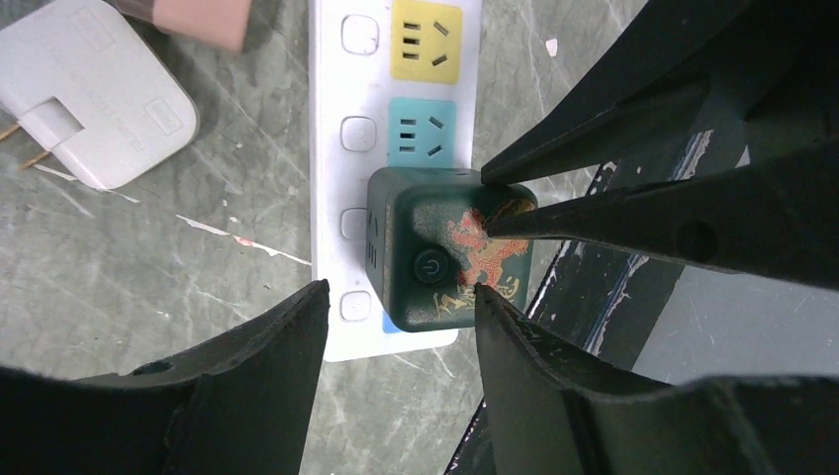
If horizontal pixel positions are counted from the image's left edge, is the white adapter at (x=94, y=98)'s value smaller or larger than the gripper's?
Smaller.
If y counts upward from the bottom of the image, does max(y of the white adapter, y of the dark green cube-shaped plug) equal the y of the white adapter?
Yes.
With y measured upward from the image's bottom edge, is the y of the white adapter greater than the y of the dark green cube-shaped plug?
Yes.
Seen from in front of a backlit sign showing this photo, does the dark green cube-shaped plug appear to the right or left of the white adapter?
Right.
